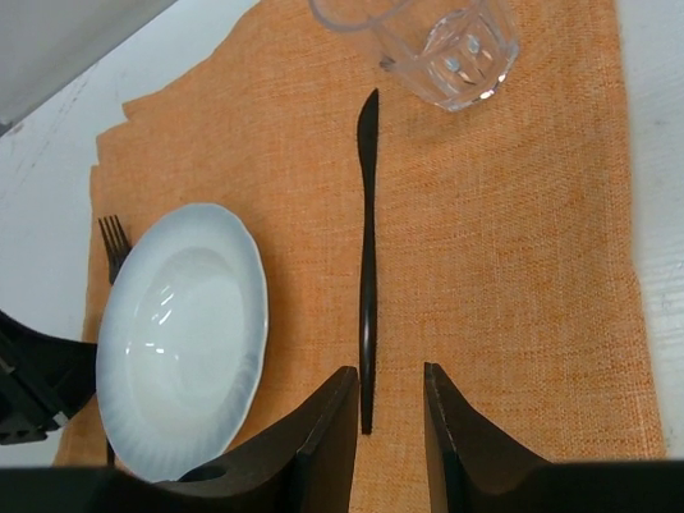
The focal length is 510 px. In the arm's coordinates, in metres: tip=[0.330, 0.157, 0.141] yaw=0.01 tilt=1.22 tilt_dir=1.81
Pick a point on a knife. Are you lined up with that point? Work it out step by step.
Knife: at (367, 256)
Going straight down, the gripper lands at: (513, 404)
Error right in the image: about -0.082 m
Error up in the image: about 0.091 m
Image right, in the arm's axes = (cos(yaw), sin(yaw)) = (cos(0.01), sin(0.01)) = (1.000, 0.010)
Image up, in the arm's axes = (-sin(yaw), cos(yaw)) = (-0.010, 1.000)
Move = error right * image right + error up * image up = -0.082 * (1.000, 0.010) + 0.091 * (-0.010, 1.000) = (-0.083, 0.090) m
New position = tip + move = (0.330, 0.157) + (-0.083, 0.090) = (0.247, 0.247) m
Distance to move = sqrt((-0.083)^2 + 0.090^2) = 0.122 m
Lined up (within 0.02 m)? 0.122 >= 0.02, so no
